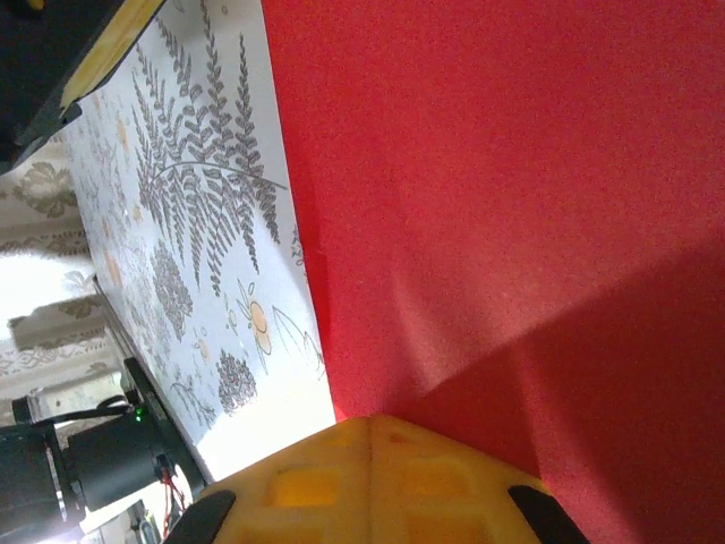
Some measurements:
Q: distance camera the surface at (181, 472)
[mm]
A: It's about 322 mm away.
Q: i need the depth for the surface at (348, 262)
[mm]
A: That's 92 mm.
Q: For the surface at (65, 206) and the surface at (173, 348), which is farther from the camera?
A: I'd go with the surface at (65, 206).
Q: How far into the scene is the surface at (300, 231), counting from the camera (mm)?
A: I'd estimate 103 mm.
